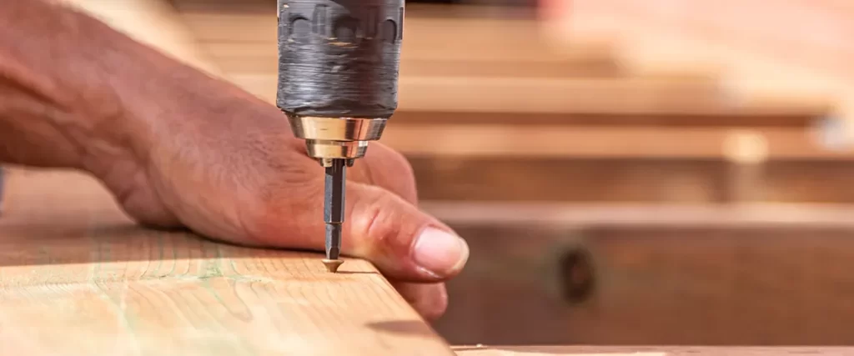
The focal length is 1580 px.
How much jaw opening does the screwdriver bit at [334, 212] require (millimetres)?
roughly 6 mm

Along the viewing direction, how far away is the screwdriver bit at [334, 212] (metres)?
roughly 0.501 m

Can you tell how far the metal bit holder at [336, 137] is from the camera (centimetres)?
roughly 47.8 cm

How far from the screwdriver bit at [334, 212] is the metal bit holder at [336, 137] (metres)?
roughly 0.033 m

